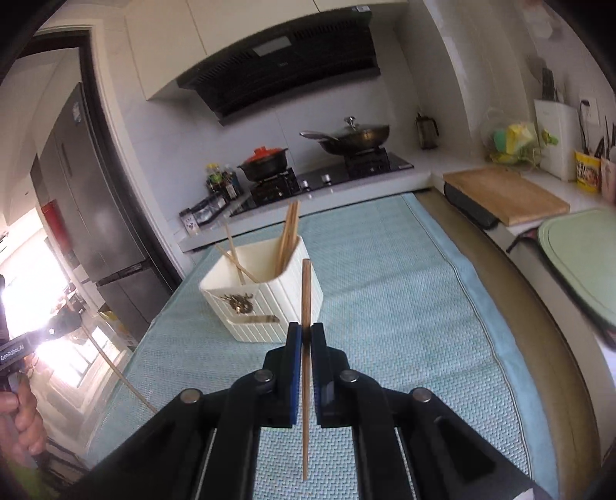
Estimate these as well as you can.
1. How far from pixel (439, 405) is pixel (231, 210)? Use m.
Just about 1.113 metres.
2. How much distance separates the camera from pixel (228, 272)? Use m.
Its depth is about 0.419 metres.
3. Roughly how far is pixel (366, 210) from pixel (254, 104) in the actual scene? Use m.
My estimate is 0.867 metres.
